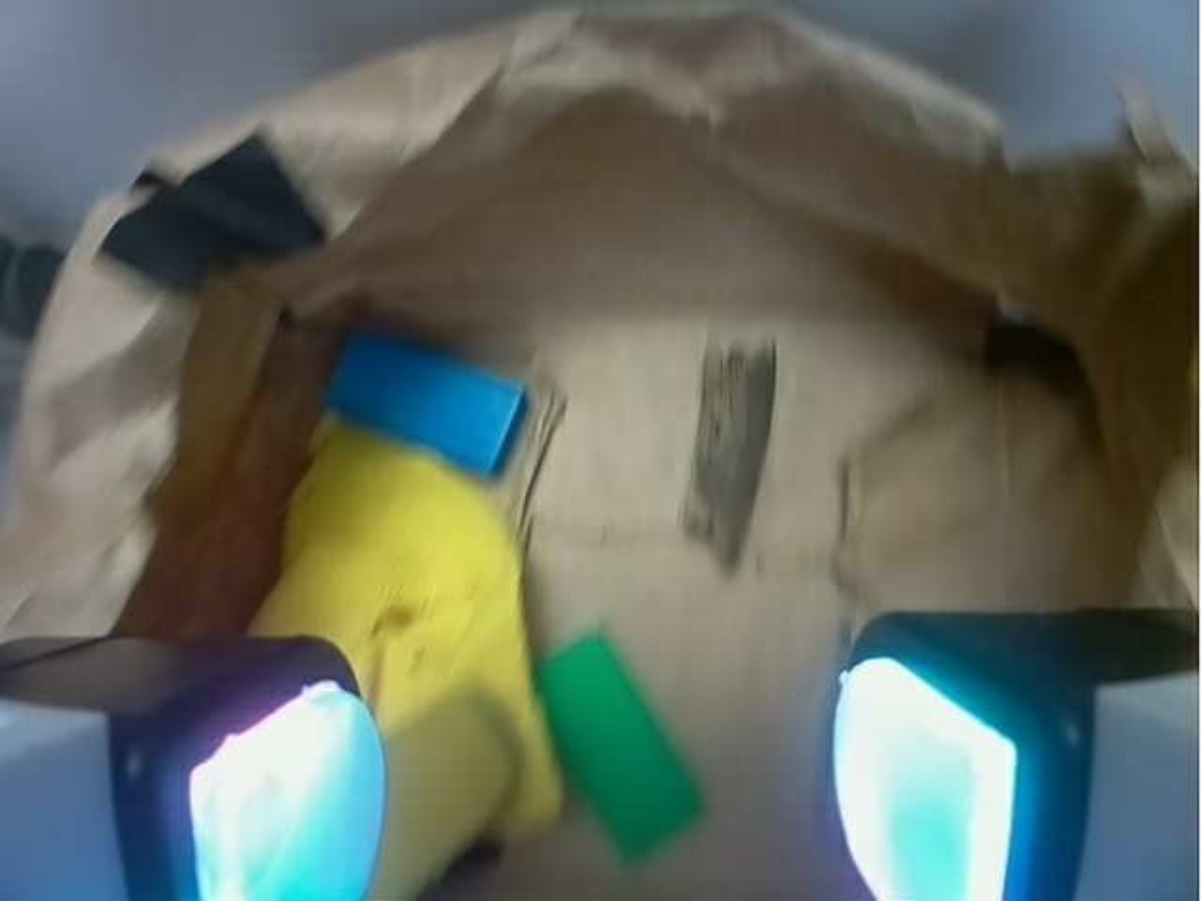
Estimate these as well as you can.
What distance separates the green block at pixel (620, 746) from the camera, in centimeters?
The depth of the green block at pixel (620, 746) is 17.8cm.
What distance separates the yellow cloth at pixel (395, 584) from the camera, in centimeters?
The depth of the yellow cloth at pixel (395, 584) is 18.6cm.
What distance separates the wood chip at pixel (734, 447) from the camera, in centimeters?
The depth of the wood chip at pixel (734, 447) is 19.2cm.
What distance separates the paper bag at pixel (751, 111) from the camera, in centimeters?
The depth of the paper bag at pixel (751, 111) is 13.6cm.
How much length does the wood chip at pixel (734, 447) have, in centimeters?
The longest measurement of the wood chip at pixel (734, 447) is around 6.7cm.
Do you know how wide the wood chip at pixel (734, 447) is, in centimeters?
The estimated width of the wood chip at pixel (734, 447) is 2.2cm.
